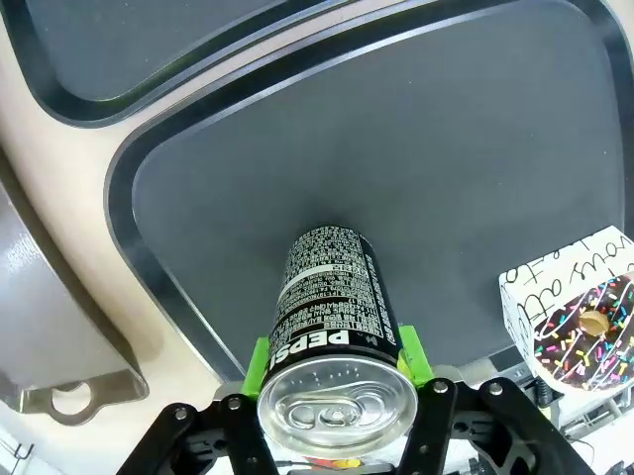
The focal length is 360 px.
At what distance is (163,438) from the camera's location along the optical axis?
3.26 inches

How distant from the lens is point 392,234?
20.5cm

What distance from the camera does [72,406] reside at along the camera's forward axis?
0.295 m

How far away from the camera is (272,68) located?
0.532 feet

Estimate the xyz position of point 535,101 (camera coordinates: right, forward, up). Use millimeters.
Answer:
(123, 164, 79)

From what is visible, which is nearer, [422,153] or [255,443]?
[255,443]

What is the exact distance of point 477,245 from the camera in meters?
0.208

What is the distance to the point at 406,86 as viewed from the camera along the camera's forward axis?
0.543ft

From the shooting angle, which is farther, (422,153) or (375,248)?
(375,248)

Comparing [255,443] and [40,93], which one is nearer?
[255,443]

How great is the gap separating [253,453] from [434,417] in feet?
0.158

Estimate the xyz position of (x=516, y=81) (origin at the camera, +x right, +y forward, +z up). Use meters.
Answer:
(0.109, 0.160, 0.088)

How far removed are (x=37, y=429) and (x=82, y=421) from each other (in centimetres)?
25.5

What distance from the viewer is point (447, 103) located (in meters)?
0.169

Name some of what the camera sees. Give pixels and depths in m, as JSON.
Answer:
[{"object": "black Pepsi can", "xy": [332, 317], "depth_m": 0.119}, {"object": "sprinkled chocolate donut", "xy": [586, 328], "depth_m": 0.164}]

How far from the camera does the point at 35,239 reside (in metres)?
0.196

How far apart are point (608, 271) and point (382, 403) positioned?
18.2cm

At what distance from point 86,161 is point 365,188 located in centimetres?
16.8
